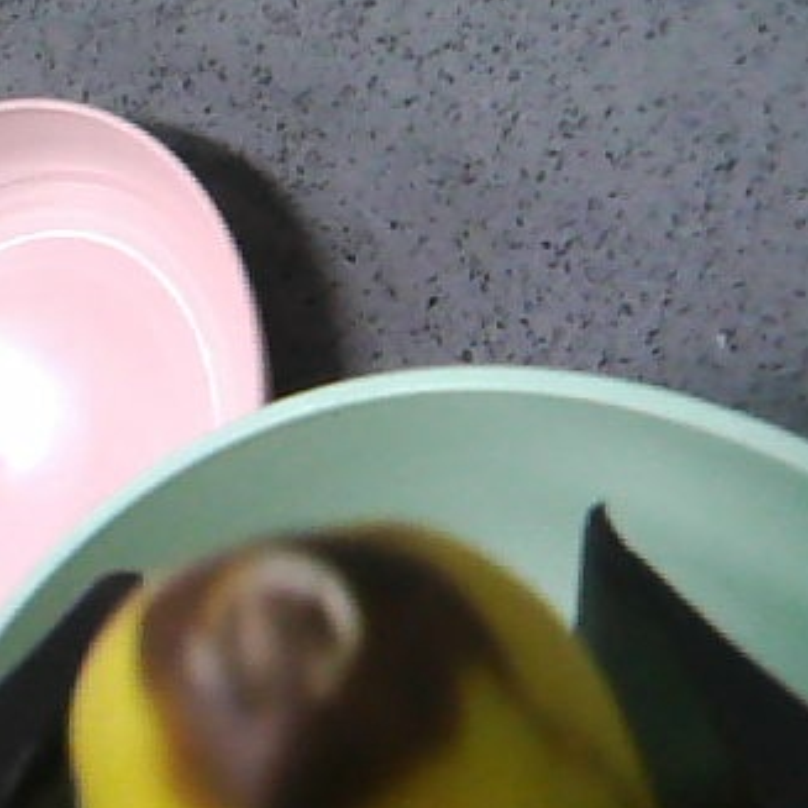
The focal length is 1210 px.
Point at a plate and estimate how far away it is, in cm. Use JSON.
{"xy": [13, 312], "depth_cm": 34.1}
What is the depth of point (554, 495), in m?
0.183
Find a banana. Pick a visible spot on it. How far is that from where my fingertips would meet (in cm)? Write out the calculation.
Where the fingertips would meet: pixel (374, 653), depth ≈ 11.7 cm
Banana: pixel (342, 737), depth ≈ 7.7 cm
Forward = object depth - fingertip depth = 7.7 - 11.7 = -4.0 cm
Right of the fingertips ≈ -0.3 cm
Down from the fingertips ≈ -0.6 cm
Straight-line distance = √(forward² + right² + down²) = √((-4.0)² + (-0.3)² + (-0.6)²) = 4.1 cm
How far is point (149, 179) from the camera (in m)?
0.307
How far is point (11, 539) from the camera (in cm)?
32.0
